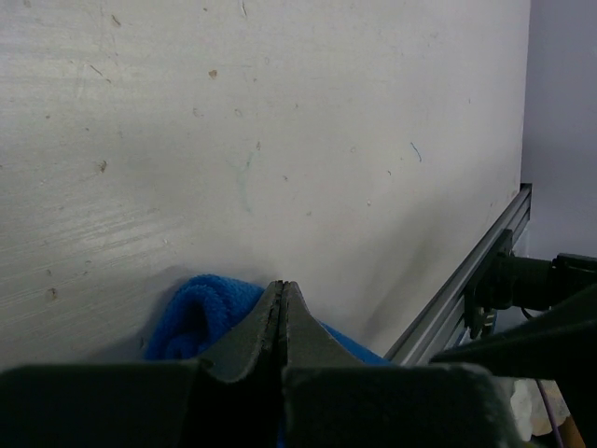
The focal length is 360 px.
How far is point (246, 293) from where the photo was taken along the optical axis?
0.392 ft

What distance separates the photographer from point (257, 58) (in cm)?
14.0

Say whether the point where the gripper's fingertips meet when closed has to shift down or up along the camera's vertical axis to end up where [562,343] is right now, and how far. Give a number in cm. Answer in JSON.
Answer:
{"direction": "down", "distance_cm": 3.1}

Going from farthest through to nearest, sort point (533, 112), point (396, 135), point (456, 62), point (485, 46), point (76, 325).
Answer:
point (533, 112)
point (485, 46)
point (456, 62)
point (396, 135)
point (76, 325)

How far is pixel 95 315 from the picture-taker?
0.102 metres

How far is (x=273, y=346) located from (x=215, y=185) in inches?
2.66

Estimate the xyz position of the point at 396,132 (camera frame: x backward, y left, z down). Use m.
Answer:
(-0.237, -0.060, -0.062)

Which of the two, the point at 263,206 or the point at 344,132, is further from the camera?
the point at 344,132

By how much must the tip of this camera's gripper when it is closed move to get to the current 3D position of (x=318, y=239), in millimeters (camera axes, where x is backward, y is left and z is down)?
(-33, -15, -18)

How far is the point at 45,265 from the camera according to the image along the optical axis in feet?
0.301

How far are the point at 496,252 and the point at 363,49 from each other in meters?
0.361

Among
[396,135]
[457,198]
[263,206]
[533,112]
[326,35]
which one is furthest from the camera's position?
[533,112]

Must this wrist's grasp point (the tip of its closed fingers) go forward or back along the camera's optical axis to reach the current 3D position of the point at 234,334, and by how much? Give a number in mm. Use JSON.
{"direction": "back", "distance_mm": 58}

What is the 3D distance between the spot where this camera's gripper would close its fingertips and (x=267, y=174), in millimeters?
47

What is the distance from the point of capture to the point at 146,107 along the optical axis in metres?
0.108

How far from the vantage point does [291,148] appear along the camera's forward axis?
0.160m

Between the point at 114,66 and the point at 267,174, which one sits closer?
the point at 114,66

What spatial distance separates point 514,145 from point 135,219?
581mm

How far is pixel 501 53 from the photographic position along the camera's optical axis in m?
0.432

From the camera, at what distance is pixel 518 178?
0.599m

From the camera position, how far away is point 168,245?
0.118 m

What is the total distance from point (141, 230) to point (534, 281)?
17.47 inches

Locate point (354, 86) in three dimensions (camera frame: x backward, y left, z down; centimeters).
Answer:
(-19.3, -2.6, -7.5)

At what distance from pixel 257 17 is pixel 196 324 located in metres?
0.114

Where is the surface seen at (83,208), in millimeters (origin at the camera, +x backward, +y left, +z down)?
(-97, 60, -5)

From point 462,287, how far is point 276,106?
0.316 m

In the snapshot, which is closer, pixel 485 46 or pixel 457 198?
pixel 457 198
